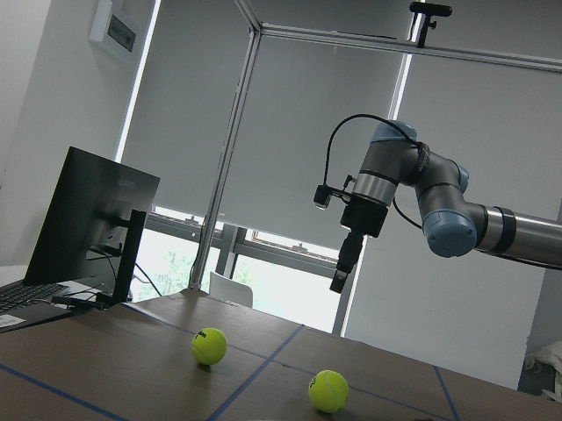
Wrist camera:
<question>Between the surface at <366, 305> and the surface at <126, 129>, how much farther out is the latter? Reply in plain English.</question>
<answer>The range offset of the surface at <126, 129> beyond the surface at <366, 305> is 56 cm.</answer>
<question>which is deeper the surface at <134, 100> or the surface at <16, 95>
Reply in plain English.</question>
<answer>In this photo, of the surface at <134, 100> and the surface at <16, 95>, the more distant one is the surface at <134, 100>.</answer>
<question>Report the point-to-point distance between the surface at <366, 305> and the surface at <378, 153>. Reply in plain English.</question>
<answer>The segment joining the surface at <366, 305> and the surface at <378, 153> has a length of 175 cm.</answer>
